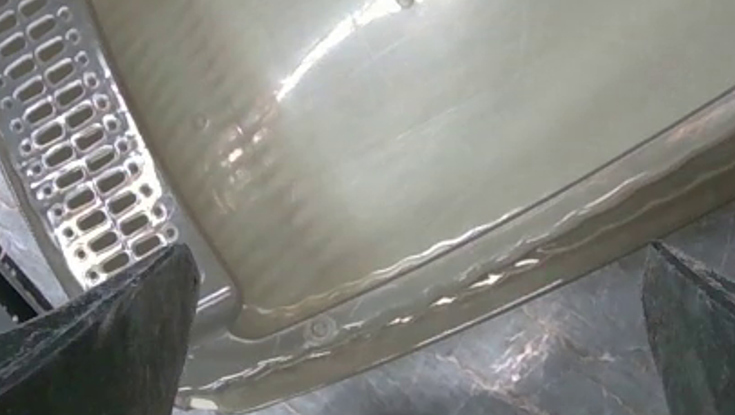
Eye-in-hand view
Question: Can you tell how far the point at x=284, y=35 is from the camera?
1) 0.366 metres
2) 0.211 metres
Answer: 1)

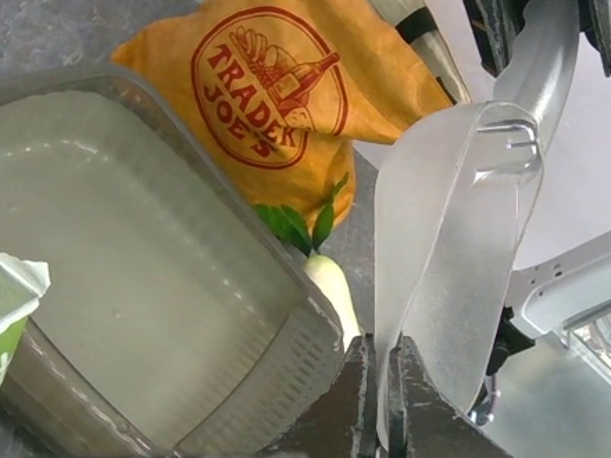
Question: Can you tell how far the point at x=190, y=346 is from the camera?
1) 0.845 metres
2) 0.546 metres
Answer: 2)

